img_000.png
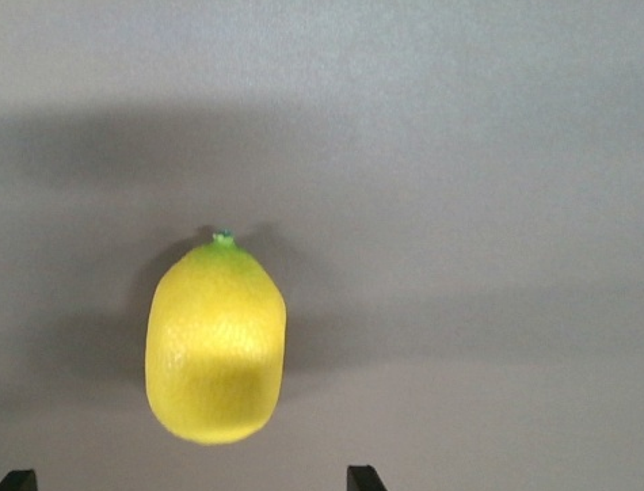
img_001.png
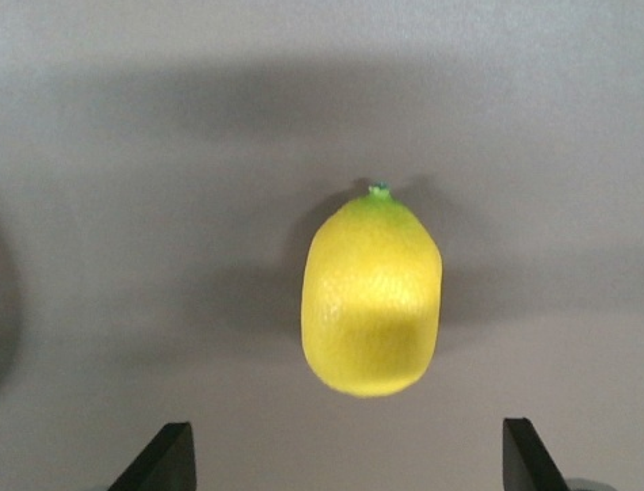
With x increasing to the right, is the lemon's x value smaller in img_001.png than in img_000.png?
No.
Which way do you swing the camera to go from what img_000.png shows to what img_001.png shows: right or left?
Left.
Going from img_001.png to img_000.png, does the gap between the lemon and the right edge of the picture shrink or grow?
Grow.
